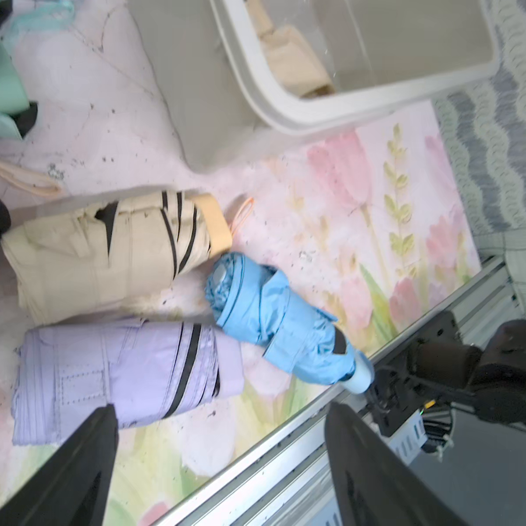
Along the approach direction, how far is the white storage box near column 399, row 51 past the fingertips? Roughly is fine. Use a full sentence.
The white storage box near column 399, row 51 lies ahead of the gripper tips, along the gripper axis, by 32 cm.
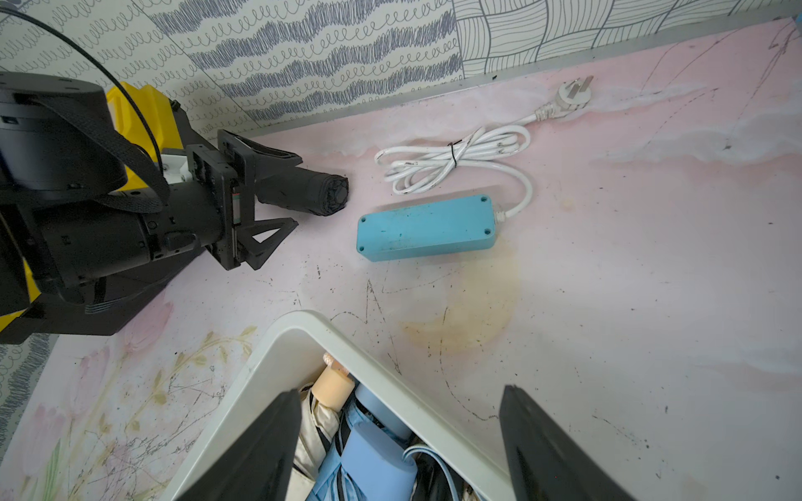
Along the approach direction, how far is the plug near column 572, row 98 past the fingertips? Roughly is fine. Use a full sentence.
The plug near column 572, row 98 lies ahead of the gripper tips, along the gripper axis, by 28 cm.
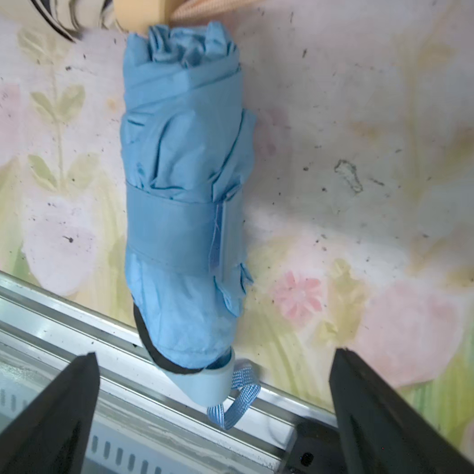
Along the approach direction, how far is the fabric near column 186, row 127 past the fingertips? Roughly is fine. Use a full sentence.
The fabric near column 186, row 127 lies ahead of the gripper tips, along the gripper axis, by 4 cm.
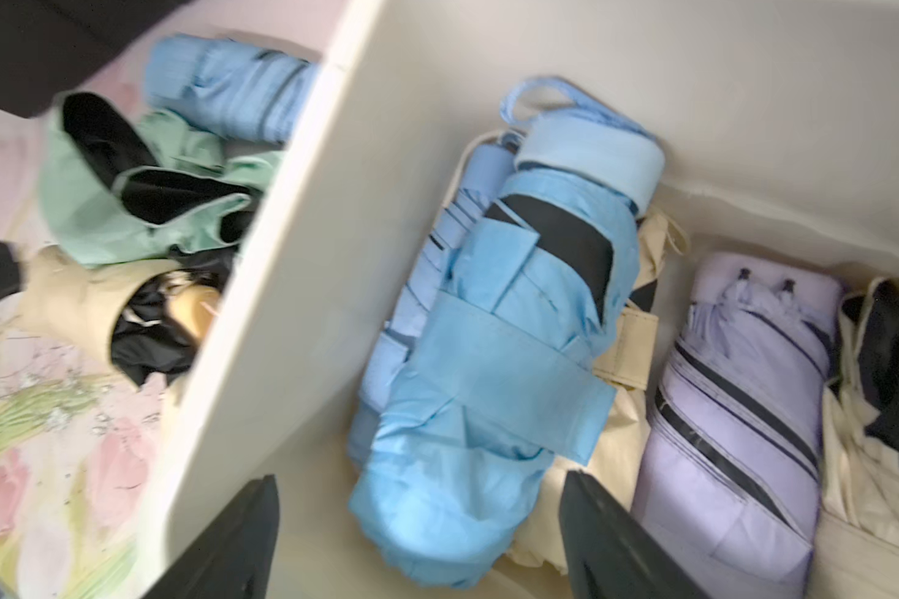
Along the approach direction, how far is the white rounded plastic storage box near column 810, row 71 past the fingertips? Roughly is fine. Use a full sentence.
The white rounded plastic storage box near column 810, row 71 lies ahead of the gripper tips, along the gripper axis, by 5 cm.
